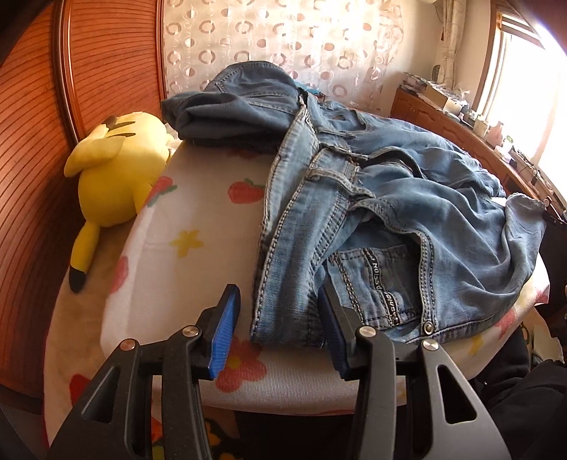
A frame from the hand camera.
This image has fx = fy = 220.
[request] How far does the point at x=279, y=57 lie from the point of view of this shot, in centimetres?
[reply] Around 137.9 cm.
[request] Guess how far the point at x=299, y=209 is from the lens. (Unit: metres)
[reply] Around 0.141 m.
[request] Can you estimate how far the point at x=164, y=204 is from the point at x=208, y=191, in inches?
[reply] Around 1.6 in.
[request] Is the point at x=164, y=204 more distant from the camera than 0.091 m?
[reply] Yes.
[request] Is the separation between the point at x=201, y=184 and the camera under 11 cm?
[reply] No.
